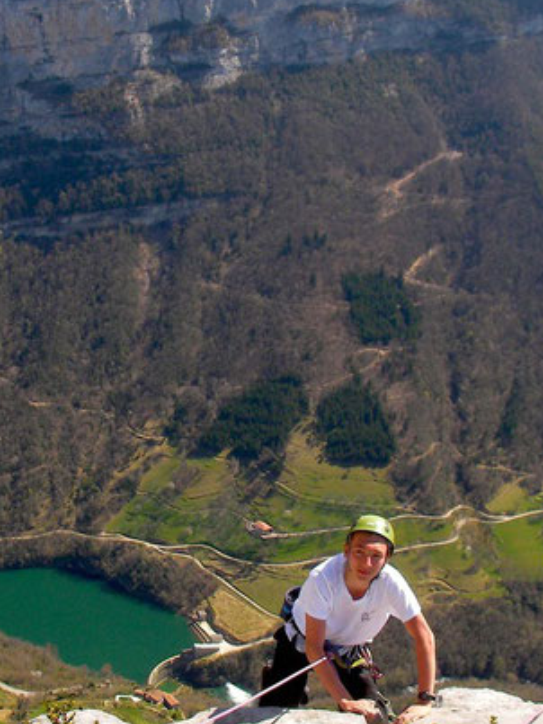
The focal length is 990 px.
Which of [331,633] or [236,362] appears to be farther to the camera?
[236,362]

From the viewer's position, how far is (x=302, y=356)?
243 ft

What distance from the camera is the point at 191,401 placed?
7274cm

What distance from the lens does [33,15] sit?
261 ft

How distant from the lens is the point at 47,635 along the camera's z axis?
54.2m

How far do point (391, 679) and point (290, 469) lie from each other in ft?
70.4

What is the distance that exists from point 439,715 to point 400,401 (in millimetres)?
59724

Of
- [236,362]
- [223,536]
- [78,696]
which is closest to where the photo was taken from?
[78,696]

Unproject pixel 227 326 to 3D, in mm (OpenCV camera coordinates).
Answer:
(-3470, -2802, 77651)

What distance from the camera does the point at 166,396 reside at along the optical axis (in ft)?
242

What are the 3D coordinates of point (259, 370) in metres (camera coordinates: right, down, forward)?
(-0.88, 0.69, 73.75)

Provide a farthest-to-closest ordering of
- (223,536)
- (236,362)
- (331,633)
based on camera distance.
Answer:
1. (236,362)
2. (223,536)
3. (331,633)

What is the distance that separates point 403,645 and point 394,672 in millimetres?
3168

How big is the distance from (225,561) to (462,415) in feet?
73.6

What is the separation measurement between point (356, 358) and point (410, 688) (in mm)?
33065

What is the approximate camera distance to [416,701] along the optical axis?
1080 cm

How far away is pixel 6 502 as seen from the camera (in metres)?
65.0

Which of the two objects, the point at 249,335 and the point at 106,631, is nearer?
the point at 106,631

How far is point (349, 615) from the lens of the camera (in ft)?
33.2

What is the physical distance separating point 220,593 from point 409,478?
15.8 metres

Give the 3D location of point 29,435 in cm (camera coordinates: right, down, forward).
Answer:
(-1710, 522, 6910)

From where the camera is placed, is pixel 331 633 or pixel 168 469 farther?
pixel 168 469

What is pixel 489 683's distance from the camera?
48675mm
